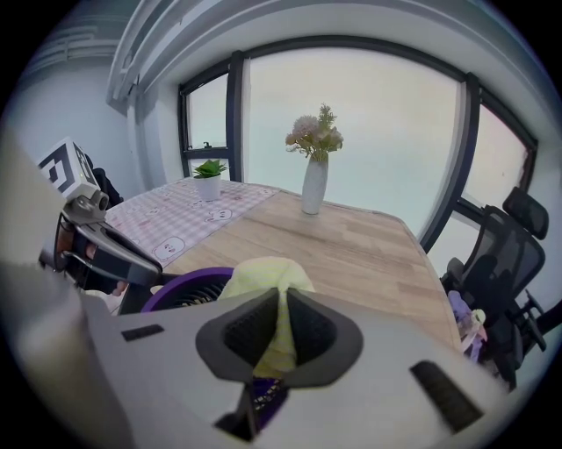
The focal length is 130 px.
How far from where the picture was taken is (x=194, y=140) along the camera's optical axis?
127.5cm

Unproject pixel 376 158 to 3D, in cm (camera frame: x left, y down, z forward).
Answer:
(-60.1, -42.9, 70.4)

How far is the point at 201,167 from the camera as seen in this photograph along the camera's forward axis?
1.367 ft

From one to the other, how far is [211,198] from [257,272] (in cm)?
46.7

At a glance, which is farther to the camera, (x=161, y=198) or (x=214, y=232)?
(x=161, y=198)

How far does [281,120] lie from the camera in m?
0.853

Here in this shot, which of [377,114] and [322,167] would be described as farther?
[377,114]

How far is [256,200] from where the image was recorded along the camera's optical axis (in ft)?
1.709

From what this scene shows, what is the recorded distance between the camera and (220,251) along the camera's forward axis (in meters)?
0.272

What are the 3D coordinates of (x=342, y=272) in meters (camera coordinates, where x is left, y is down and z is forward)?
(-0.117, 0.097, 0.245)

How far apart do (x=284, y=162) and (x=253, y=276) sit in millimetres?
1041

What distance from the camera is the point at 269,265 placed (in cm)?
13.1

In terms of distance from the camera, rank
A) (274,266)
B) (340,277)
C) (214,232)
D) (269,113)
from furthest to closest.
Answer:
(269,113) > (214,232) > (340,277) > (274,266)

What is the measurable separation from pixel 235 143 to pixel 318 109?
709mm

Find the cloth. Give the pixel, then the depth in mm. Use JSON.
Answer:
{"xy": [264, 281], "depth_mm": 124}

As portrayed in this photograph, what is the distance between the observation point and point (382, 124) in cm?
58.9

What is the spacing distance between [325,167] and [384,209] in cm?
75.6

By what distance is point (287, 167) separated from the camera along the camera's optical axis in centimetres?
101.9
